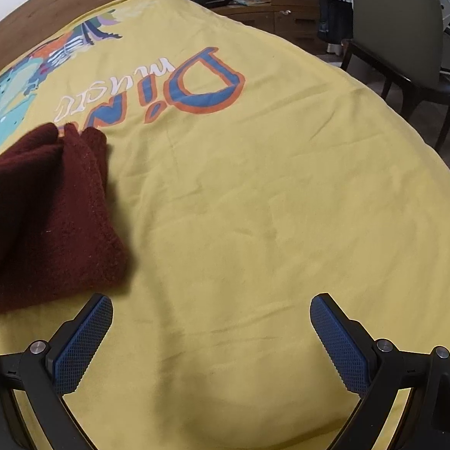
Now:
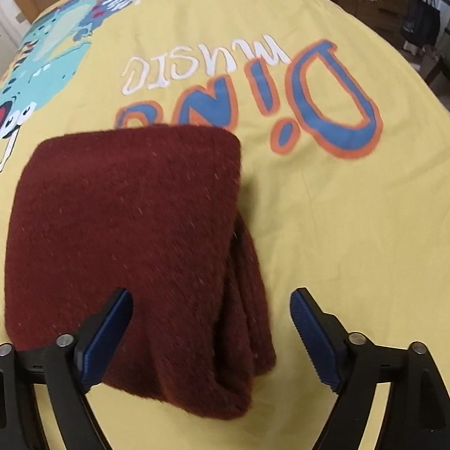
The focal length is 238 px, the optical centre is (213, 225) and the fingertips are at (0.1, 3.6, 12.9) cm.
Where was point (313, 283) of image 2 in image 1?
[175, 199]
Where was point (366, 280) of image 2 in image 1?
[229, 187]
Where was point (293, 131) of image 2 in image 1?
[160, 107]
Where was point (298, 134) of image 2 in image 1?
[164, 108]
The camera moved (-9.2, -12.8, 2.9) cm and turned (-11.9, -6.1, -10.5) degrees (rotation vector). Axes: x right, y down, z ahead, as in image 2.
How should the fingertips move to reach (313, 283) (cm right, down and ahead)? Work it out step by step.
Match in image 1: (175, 199)
Lens distortion: large, but it mostly cancels out here
Corrected for the turn = (175, 199) rotated by (11.9, 6.1, 10.5) degrees = (210, 143)
Parallax in y = 143 − 283 = -140 px
Pixels from centre = 143 − 225 = -82 px
Depth = (focal length × move down − pixels from centre × move ahead) / parallax = (238 × (-12.8) − (-82) × 2.9) / (-140) = (-3046.4 − (-237.8)) / (-140) = -2808.6 / (-140) = 20.1 cm
Right of the camera ≈ 9.3 cm
Down from the camera ≈ 5.3 cm
From the fingertips = (right, down, depth) − fingertips = (9.3, 5.3, 20.1) − (0.1, 3.6, 12.9) = (9.2, 1.7, 7.2) cm
Between the fingers? no
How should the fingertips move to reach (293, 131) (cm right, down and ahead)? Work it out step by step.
Match in image 1: (160, 107)
Lens distortion: too large to triangulate
Depth ≈ 23.3 cm
Right of the camera ≈ 8.7 cm
Down from the camera ≈ -10.2 cm
From the fingertips = (right, down, depth) − fingertips = (8.7, -10.2, 23.3) − (0.1, 3.6, 12.9) = (8.6, -13.8, 10.4) cm
Between the fingers? no
